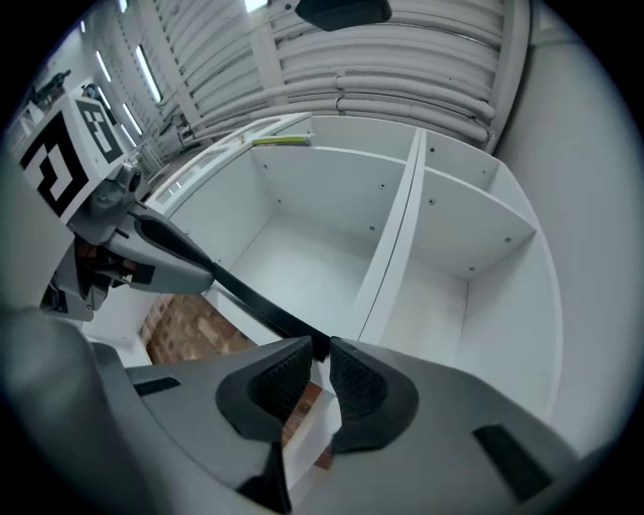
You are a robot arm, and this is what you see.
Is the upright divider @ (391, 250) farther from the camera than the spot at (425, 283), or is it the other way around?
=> spot at (425, 283)
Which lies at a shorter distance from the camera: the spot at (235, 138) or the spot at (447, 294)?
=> spot at (447, 294)
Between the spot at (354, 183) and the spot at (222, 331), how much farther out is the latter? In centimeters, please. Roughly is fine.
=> 11
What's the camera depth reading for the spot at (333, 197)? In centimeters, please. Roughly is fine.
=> 36
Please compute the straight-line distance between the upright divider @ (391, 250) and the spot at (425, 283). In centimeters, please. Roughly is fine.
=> 31
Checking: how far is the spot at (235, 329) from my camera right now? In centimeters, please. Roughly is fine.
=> 42
